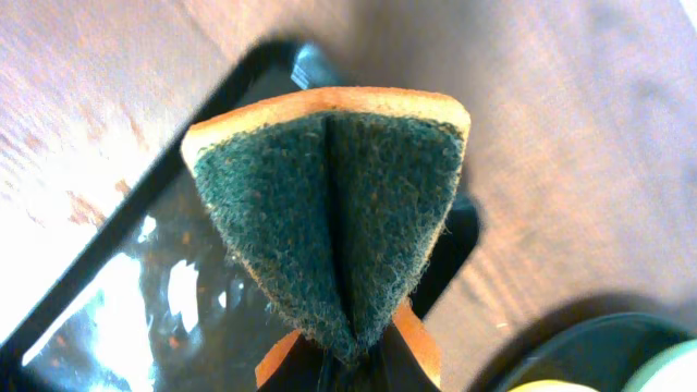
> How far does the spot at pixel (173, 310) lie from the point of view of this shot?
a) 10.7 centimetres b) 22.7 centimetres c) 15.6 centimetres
b
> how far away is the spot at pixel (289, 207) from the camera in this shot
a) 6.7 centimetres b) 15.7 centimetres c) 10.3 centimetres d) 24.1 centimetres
a
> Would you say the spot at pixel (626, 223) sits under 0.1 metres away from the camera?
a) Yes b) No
b
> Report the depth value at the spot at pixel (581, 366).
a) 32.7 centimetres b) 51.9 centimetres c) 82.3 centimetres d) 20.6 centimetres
a
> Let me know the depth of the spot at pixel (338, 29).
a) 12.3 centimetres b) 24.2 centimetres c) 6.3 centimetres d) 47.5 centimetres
b
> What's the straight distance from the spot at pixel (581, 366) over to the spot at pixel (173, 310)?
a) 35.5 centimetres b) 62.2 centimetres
a
